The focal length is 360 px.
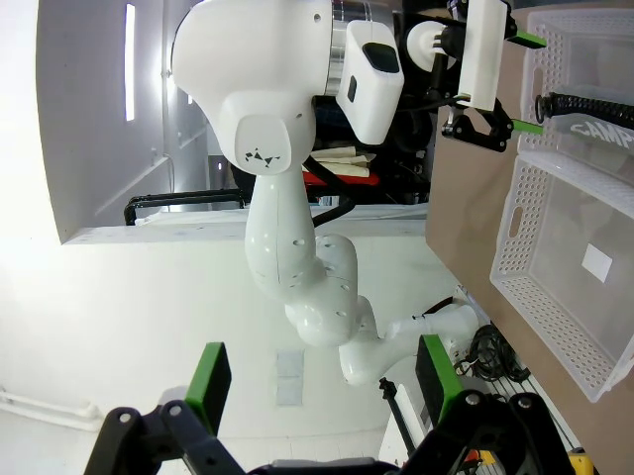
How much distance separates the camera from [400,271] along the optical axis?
6.379ft

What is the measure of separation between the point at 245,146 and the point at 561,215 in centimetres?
45.5

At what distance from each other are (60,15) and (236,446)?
3054 mm

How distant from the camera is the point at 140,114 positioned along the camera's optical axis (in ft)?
9.170

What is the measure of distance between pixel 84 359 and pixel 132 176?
59.59 inches

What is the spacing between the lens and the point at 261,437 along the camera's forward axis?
2429 millimetres

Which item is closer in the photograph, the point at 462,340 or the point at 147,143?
the point at 462,340

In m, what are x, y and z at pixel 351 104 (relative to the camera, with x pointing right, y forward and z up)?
(0.025, 0.263, 0.107)

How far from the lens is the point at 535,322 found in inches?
17.17

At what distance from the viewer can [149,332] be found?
1915mm

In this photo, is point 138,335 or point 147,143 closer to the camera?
point 138,335

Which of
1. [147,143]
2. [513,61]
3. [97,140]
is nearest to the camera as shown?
[513,61]

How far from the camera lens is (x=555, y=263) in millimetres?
472

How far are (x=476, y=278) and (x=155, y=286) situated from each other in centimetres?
164.1

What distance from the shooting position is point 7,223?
1.526m

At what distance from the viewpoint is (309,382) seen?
7.266 feet

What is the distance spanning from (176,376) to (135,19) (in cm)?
288.5

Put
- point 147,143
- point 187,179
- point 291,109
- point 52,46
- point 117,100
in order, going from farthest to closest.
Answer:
point 187,179, point 147,143, point 117,100, point 52,46, point 291,109

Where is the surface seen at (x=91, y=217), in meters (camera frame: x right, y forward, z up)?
(-1.466, 2.017, 0.172)

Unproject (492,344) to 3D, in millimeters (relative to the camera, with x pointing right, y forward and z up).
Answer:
(441, 814, -255)

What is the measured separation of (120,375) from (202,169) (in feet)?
11.532

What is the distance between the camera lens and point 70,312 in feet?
5.925

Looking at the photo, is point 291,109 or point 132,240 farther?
point 132,240
